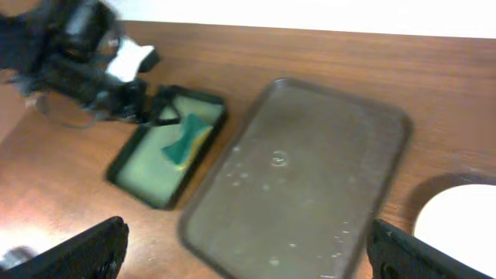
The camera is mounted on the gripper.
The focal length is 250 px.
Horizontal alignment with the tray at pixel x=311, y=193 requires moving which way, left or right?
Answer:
Right.
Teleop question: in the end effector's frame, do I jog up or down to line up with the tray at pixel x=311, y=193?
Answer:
Down.
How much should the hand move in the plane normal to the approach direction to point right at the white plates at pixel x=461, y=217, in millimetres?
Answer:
Right: 312 millimetres, down: 183 millimetres.
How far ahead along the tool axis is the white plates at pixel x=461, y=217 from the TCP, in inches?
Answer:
8 inches.
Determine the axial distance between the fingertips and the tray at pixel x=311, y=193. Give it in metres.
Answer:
0.29 metres.
